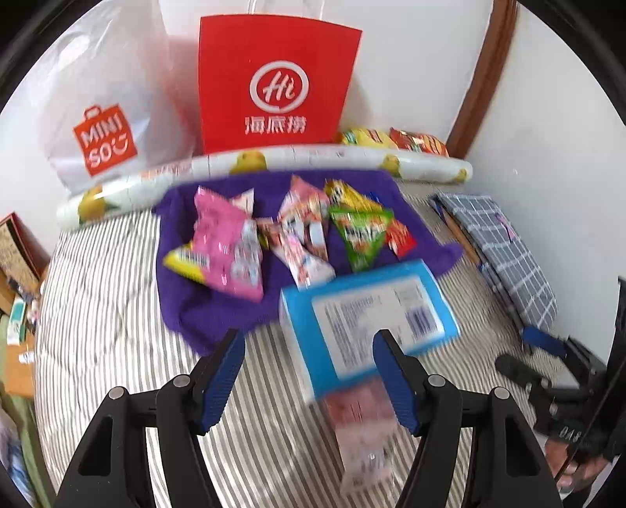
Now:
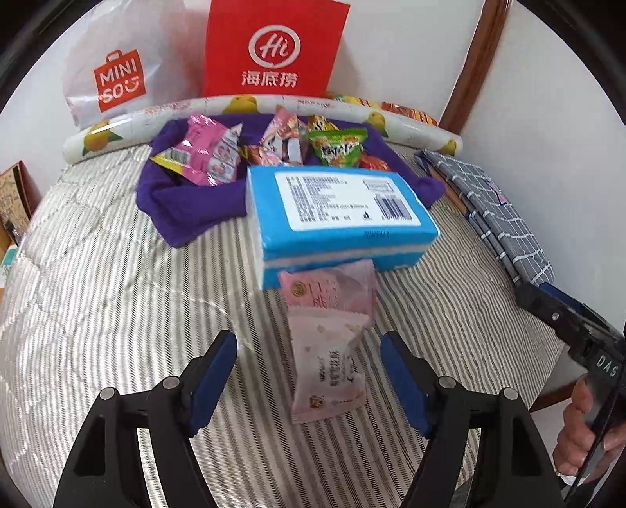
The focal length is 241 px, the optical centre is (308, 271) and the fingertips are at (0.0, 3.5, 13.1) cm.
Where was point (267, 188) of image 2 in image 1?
[307, 326]
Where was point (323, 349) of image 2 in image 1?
[363, 454]
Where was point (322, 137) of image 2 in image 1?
[345, 214]
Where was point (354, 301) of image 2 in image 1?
[385, 408]
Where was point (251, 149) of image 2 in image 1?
[271, 235]
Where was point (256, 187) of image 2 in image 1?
[296, 326]
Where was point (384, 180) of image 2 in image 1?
[413, 283]
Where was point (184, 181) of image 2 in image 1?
[209, 293]
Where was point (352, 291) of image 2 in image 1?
[383, 399]
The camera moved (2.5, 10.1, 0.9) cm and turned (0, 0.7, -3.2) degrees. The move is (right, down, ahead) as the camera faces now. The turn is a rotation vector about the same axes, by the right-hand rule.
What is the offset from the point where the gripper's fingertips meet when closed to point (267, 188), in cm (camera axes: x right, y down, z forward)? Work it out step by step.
In image 1: (307, 326)
Lens distortion: small
Corrected for the turn = (307, 326) rotated by (0, -0.7, 3.2) degrees = (301, 326)
Disparity in y = 326 - 188 = 138 px
Pixels from centre = 326 - 271 = 55 px
Depth = (focal length · move down - pixels from centre · move ahead) / disparity = (241 · 10.1 - 55 · 0.9) / 138 = (2434.1 - 49.5) / 138 = 2384.6 / 138 = 17.3 cm
Right of the camera ≈ -3.2 cm
Down from the camera ≈ -6.3 cm
From the fingertips = (right, down, depth) - fingertips = (-3.2, -6.3, 17.3) - (0.0, 3.5, 13.1) = (-3.2, -9.8, 4.2) cm
Is that point where the fingertips would close? no
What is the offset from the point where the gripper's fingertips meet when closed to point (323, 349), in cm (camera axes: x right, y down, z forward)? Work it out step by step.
In image 1: (363, 454)
Lens distortion: too large to triangulate
Depth by eye ≈ 13.8 cm
Right of the camera = (x - centre x) · depth / focal length = (323 - 308) · 13.8 / 241 = 0.9 cm
Down from the camera = (y - centre y) · depth / focal length = (349 - 271) · 13.8 / 241 = 4.5 cm
From the fingertips = (right, down, depth) - fingertips = (0.9, 4.5, 13.8) - (0.0, 3.5, 13.1) = (0.9, 1.0, 0.7) cm
Is that point where the fingertips would close? maybe
